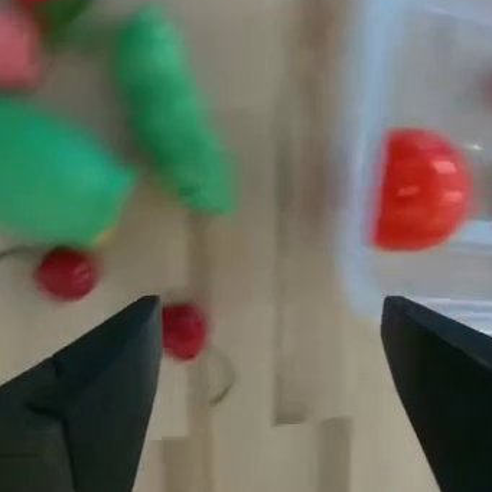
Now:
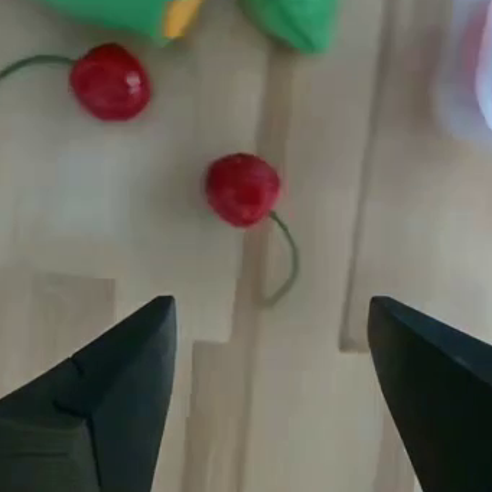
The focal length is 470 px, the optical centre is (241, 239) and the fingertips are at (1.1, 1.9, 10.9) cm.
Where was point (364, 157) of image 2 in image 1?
[275, 280]
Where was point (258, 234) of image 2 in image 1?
[200, 363]
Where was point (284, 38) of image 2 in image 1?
[198, 209]
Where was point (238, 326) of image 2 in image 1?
[194, 424]
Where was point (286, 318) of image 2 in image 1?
[230, 408]
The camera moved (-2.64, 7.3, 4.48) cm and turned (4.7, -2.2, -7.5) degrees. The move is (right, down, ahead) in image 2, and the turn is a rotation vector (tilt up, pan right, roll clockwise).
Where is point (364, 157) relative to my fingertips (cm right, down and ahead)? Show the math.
Same point in image 1: (275, 280)
Lens distortion: small
Corrected for the turn = (275, 280) rotated by (-4.7, 2.2, 7.5) degrees = (285, 325)
Parallax in y = 325 - 157 = 168 px
Pixels from centre = 325 - 239 = 86 px
Depth = (focal length · move down - pixels from centre · move ahead) / parallax = (470 · 7.3 - 86 · 4.48) / 168 = (3431 - 385.28) / 168 = 3045.72 / 168 = 18.1 cm
Right of the camera = (x - centre x) · depth / focal length = (364 - 241) · 18.1 / 470 = 4.7 cm
Down from the camera = (y - centre y) · depth / focal length = (157 - 239) · 18.1 / 470 = -3.2 cm
From the fingertips = (right, down, depth) - fingertips = (4.7, -3.2, 18.1) - (1.1, 1.9, 10.9) = (3.6, -5.1, 7.2) cm
Between the fingers? no
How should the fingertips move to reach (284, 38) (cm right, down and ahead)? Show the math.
Same point in image 1: (198, 209)
Lens distortion: small
Corrected for the turn = (198, 209) rotated by (-4.7, 2.2, 7.5) degrees = (218, 243)
Parallax in y = 243 - 38 = 205 px
Pixels from centre = 243 - 239 = 4 px
Depth = (focal length · move down - pixels from centre · move ahead) / parallax = (470 · 7.3 - 4 · 4.48) / 205 = (3431 - 17.92) / 205 = 3413.08 / 205 = 16.6 cm
Right of the camera = (x - centre x) · depth / focal length = (284 - 241) · 16.6 / 470 = 1.5 cm
Down from the camera = (y - centre y) · depth / focal length = (38 - 239) · 16.6 / 470 = -7.1 cm
From the fingertips = (right, down, depth) - fingertips = (1.5, -7.1, 16.6) - (1.1, 1.9, 10.9) = (0.4, -9.0, 5.7) cm
Between the fingers? no
